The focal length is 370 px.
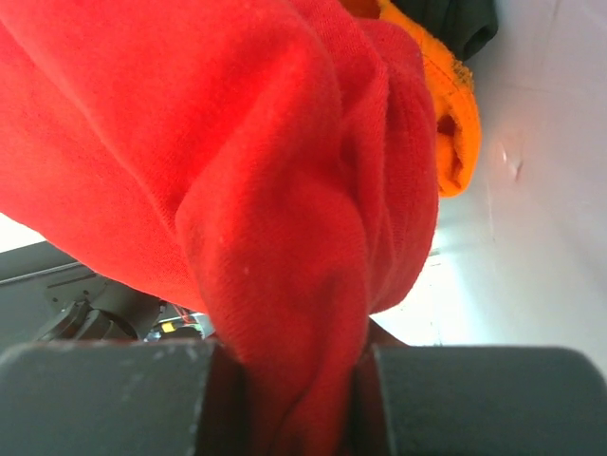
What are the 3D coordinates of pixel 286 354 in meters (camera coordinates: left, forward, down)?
(0.003, 0.067, 0.022)

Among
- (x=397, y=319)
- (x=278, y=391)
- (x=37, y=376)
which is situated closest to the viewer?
(x=37, y=376)

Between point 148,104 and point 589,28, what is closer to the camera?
point 148,104

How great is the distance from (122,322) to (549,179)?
0.331 m

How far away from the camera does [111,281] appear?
1.182 feet

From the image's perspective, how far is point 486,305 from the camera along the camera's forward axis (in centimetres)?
25.0

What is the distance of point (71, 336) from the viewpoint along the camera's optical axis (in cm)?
26.7

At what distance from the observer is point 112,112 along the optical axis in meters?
0.081

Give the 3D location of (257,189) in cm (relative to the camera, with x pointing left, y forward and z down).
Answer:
(0.9, 6.9, -0.8)

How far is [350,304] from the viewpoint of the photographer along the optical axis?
0.073 m

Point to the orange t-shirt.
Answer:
[453, 114]

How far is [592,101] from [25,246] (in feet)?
1.520

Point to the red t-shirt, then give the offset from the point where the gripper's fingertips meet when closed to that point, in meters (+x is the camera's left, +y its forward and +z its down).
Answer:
(237, 171), offset (0.011, -0.080, -0.029)

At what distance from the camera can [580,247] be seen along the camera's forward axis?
0.133m

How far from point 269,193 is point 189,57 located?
35 millimetres

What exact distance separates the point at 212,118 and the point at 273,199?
0.078ft

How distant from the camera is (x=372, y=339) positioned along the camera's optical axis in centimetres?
7.9

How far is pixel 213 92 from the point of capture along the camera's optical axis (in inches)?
3.06

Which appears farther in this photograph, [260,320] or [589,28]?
[589,28]
